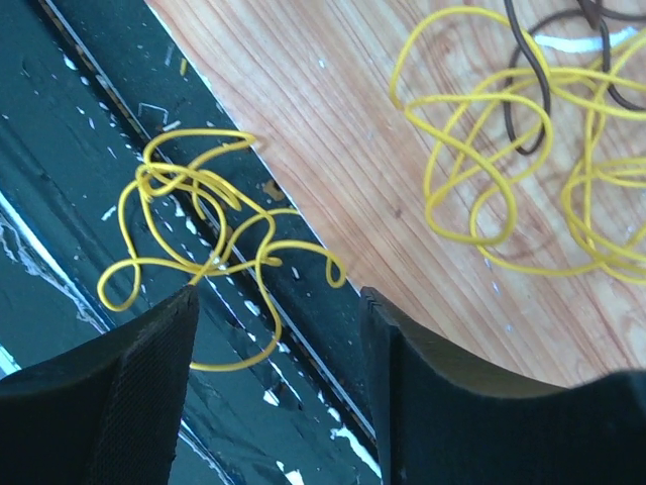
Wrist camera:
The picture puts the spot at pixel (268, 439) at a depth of 194 millimeters.
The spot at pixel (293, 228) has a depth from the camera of 179 millimeters.
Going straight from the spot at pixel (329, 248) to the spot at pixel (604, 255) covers 95 millimeters.
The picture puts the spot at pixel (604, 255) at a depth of 155 millimeters.
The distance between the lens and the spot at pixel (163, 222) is 175 millimeters.
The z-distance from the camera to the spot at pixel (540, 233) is 157 millimeters.
